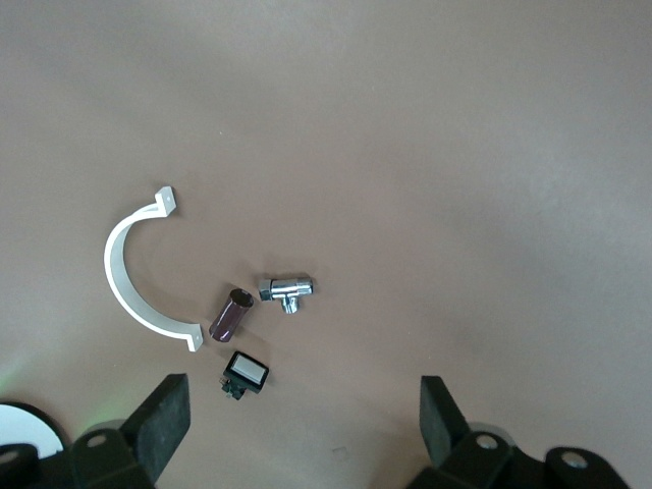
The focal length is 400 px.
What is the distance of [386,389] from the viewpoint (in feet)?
1.623

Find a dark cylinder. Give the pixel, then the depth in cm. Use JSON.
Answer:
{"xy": [229, 314], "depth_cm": 44.7}

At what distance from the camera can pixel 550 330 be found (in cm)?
43.5

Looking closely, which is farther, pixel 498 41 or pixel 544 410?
pixel 544 410

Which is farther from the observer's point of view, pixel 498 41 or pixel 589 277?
pixel 589 277

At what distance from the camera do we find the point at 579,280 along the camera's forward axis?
16.12 inches

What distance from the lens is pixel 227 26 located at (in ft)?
1.164

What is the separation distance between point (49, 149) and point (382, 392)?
47.4 centimetres

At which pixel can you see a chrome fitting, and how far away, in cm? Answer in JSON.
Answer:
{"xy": [285, 290], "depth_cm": 43.4}

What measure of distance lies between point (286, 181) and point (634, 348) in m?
0.422

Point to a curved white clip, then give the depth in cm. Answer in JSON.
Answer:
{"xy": [127, 280], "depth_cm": 47.3}

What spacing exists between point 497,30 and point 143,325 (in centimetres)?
50.3

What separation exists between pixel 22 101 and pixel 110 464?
1.486 feet

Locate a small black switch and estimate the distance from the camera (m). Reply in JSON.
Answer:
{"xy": [245, 375], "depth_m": 0.477}

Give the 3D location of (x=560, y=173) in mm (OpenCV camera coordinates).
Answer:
(218, -71, 370)

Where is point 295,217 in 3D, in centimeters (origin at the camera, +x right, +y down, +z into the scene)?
(-3.5, -3.3, 41.9)

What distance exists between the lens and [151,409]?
0.124 m

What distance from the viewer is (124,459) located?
99 millimetres

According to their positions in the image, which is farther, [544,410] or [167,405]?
[544,410]

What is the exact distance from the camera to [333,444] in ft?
1.782

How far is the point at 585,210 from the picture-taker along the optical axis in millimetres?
381
